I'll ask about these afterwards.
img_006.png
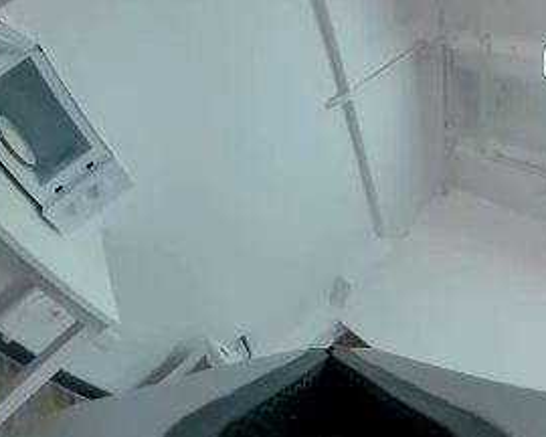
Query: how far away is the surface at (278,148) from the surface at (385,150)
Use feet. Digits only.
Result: 2.6
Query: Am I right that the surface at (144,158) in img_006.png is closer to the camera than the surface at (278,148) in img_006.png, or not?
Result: yes
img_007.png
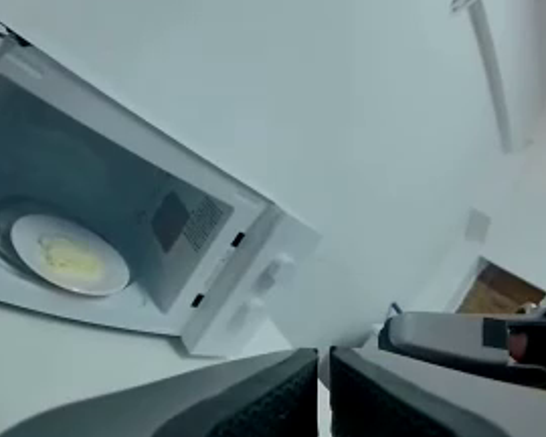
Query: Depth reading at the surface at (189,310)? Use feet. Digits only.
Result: 1.4
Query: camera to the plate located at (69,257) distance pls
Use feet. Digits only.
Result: 1.2
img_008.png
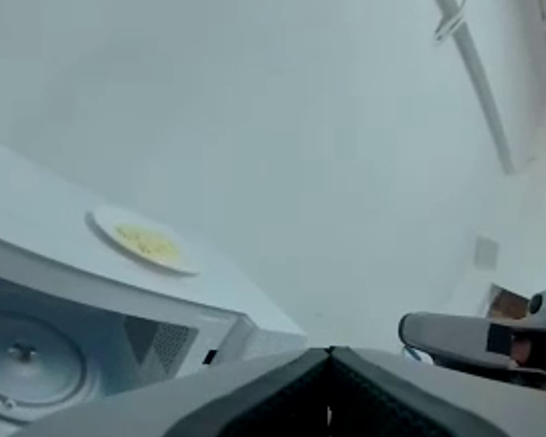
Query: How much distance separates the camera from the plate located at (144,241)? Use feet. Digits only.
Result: 1.2
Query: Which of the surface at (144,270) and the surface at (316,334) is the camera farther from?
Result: surface at (316,334)
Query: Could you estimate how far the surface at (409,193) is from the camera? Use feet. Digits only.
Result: 3.6
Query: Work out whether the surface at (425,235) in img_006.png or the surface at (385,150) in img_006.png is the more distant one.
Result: surface at (425,235) in img_006.png
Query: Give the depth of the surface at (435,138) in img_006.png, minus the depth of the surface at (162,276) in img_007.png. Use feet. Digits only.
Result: 5.5
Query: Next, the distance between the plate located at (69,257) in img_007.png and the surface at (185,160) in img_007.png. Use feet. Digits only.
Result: 0.6
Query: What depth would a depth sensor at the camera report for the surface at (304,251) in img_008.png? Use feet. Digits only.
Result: 3.0
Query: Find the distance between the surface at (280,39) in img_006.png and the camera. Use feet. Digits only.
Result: 4.2
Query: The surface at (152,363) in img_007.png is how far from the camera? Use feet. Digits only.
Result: 1.2
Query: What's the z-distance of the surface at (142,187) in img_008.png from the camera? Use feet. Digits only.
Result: 2.0
